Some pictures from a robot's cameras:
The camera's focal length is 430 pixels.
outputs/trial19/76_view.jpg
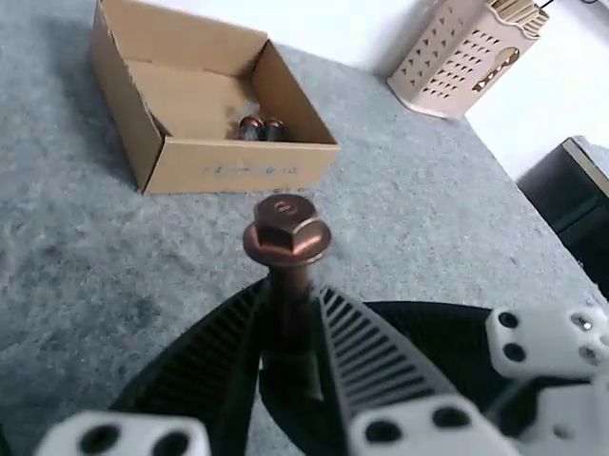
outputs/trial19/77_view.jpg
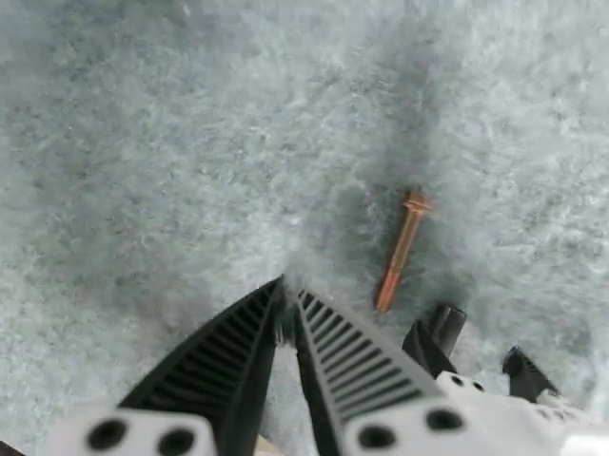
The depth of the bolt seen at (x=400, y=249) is 251 mm.
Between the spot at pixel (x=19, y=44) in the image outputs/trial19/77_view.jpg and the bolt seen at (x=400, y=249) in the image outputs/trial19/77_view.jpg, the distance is 243 mm.
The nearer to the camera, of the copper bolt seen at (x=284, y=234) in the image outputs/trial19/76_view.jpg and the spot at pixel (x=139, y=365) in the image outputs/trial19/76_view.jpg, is the copper bolt seen at (x=284, y=234) in the image outputs/trial19/76_view.jpg.
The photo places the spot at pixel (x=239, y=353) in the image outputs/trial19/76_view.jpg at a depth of 97 mm.
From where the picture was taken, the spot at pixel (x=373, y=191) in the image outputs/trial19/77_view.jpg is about 254 mm away.
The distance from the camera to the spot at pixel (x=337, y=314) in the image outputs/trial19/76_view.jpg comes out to 105 mm.
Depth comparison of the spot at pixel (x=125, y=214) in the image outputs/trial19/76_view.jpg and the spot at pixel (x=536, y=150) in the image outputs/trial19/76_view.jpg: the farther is the spot at pixel (x=536, y=150) in the image outputs/trial19/76_view.jpg.
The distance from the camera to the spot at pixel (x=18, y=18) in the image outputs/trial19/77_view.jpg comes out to 236 mm.
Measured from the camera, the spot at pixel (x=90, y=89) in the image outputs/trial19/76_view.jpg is 311 mm away.
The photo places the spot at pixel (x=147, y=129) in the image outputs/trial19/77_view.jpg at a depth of 245 mm.
